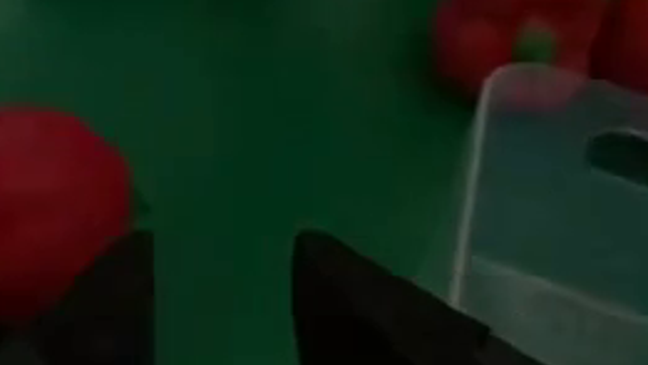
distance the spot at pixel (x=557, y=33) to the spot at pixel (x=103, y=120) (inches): 7.8
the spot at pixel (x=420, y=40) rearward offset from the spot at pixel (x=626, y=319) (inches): 4.1
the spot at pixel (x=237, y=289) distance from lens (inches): 11.2
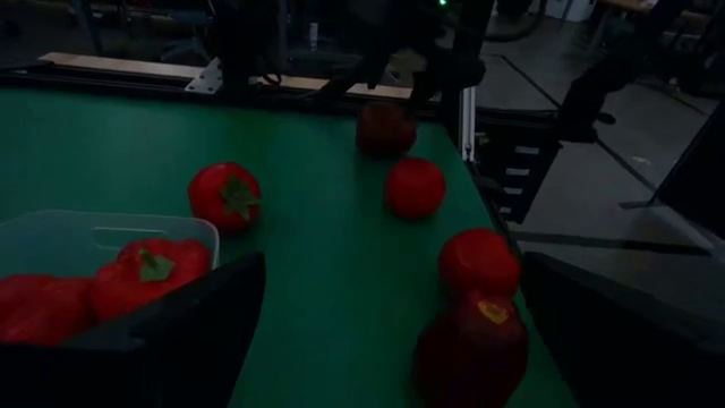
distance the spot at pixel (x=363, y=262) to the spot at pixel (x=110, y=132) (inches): 15.9
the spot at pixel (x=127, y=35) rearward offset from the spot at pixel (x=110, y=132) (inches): 105.0
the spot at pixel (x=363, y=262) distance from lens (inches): 14.1
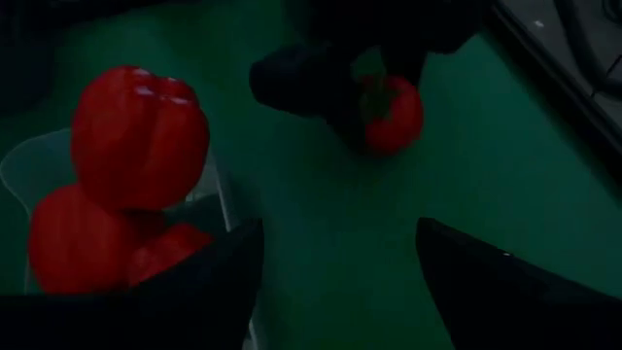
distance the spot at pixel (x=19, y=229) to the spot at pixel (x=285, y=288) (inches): 9.4
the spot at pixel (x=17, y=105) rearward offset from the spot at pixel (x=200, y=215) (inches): 2.4
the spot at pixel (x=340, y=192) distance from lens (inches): 11.0
